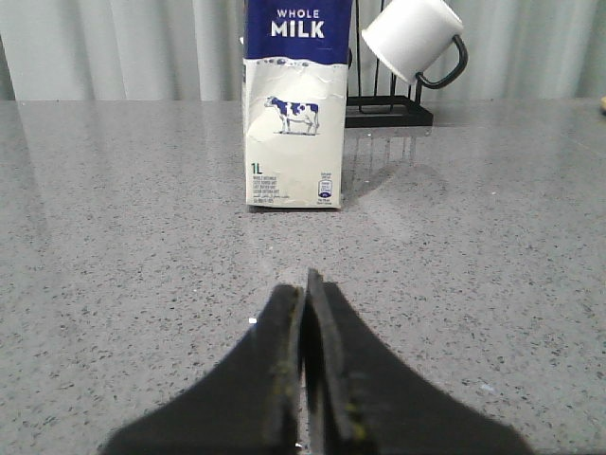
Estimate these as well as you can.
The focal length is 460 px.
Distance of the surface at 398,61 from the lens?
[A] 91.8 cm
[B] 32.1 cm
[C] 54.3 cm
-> C
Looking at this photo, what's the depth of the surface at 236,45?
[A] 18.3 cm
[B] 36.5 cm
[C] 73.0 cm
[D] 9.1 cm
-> C
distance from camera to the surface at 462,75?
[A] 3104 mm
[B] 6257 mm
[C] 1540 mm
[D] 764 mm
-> D
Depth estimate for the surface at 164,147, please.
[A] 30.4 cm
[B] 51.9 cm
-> B
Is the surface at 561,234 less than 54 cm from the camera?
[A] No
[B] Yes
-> B
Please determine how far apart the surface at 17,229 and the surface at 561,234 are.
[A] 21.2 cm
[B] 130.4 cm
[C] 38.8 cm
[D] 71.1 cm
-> C
